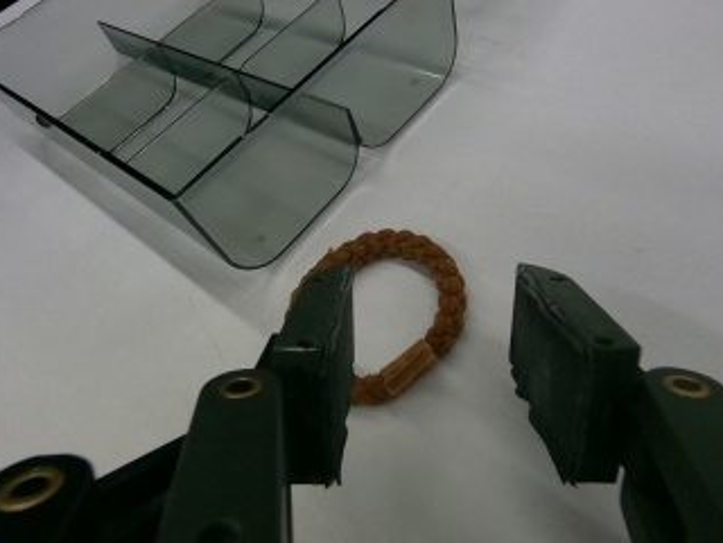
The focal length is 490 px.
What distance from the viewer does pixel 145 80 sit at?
257 mm

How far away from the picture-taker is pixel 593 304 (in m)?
0.078

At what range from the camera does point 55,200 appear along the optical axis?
0.733 ft

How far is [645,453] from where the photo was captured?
0.062 metres

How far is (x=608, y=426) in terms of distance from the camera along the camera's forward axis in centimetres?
6.8

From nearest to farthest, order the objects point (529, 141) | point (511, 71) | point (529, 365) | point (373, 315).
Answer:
1. point (529, 365)
2. point (373, 315)
3. point (529, 141)
4. point (511, 71)

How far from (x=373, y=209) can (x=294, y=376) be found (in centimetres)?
10.3

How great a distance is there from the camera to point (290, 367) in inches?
2.77

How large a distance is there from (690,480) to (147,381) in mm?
144

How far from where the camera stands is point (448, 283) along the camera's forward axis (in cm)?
13.5

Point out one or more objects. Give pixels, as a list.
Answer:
- bracelet [446,286]

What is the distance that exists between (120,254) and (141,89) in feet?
0.354

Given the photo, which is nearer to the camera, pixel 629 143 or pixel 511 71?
pixel 629 143

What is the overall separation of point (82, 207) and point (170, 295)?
7.8cm

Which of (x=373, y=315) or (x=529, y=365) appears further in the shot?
(x=373, y=315)

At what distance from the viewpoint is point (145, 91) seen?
0.250m

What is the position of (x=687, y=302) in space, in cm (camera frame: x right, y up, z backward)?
(8.2, -0.8, -11.8)

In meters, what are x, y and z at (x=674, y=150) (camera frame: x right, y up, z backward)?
(0.096, 0.037, -0.144)
